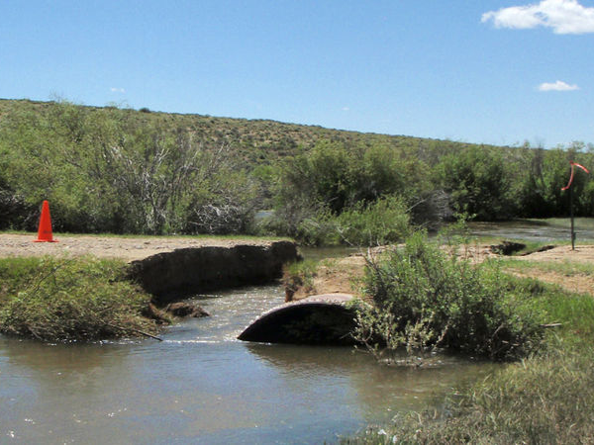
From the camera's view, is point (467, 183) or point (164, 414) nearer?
point (164, 414)

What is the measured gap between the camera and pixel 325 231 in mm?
22878

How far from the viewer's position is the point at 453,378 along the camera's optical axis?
7.73 m

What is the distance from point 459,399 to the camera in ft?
22.7

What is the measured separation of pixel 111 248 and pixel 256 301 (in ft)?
9.87

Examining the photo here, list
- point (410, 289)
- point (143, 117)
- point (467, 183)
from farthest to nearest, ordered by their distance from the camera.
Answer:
1. point (143, 117)
2. point (467, 183)
3. point (410, 289)

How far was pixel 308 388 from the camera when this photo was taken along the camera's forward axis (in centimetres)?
754

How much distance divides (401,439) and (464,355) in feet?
11.2

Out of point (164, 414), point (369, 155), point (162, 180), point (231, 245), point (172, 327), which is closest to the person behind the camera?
point (164, 414)

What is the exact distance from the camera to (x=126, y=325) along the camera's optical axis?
10.1m

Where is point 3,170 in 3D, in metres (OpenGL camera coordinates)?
(-8.48, 1.50, -20.67)

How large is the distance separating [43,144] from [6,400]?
15737mm

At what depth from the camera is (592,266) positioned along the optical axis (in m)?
11.8

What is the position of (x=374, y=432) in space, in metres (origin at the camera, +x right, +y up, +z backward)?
(0.61, -1.65, -5.62)

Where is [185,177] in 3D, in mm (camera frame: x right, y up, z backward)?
(-3116, 1260, -20036)

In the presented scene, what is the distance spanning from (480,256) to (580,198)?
82.8ft

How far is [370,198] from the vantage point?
1065 inches

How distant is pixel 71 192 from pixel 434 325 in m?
13.0

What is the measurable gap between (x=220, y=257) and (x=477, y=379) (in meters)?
8.20

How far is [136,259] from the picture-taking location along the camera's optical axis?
12.2m

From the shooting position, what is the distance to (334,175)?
2740 centimetres

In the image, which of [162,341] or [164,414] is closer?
[164,414]

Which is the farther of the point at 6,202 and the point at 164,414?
the point at 6,202
